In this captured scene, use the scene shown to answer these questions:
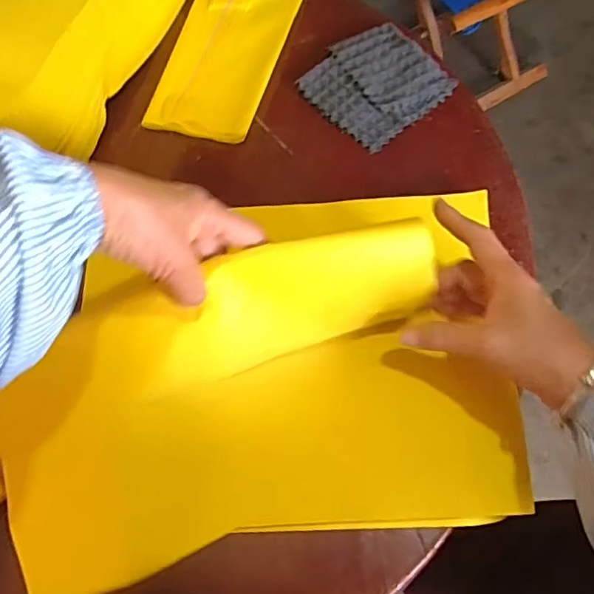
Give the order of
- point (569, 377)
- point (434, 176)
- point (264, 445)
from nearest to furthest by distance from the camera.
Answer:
point (569, 377)
point (264, 445)
point (434, 176)

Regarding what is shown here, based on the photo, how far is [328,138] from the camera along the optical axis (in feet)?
1.770

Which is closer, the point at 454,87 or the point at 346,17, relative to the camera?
the point at 454,87

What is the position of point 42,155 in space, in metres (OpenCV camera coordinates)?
(-0.124, -0.069, 0.261)

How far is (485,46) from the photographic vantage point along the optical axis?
129.6 centimetres

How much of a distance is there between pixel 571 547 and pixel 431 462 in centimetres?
11.7

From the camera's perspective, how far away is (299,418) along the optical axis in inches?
16.09

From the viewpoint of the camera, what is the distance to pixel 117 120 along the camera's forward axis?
55.4cm

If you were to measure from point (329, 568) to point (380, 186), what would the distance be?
335 millimetres

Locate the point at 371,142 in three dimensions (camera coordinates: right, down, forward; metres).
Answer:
(0.074, -0.152, 0.531)

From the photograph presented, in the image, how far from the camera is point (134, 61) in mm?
562

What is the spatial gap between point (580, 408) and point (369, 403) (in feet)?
0.500

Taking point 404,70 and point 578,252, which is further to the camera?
point 578,252

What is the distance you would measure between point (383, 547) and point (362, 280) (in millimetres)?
198

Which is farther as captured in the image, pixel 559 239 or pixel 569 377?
pixel 559 239

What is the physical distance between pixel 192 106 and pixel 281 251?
249mm

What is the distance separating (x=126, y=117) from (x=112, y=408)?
1.050ft

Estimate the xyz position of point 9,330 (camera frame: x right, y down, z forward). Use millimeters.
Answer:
(-139, 16, 259)

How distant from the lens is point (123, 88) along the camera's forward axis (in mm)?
561

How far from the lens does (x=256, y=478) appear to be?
400 millimetres

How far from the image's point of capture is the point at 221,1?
0.604 m

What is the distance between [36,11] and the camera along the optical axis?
0.482 meters

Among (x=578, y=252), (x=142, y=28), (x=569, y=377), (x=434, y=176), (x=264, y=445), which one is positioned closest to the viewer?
(x=569, y=377)
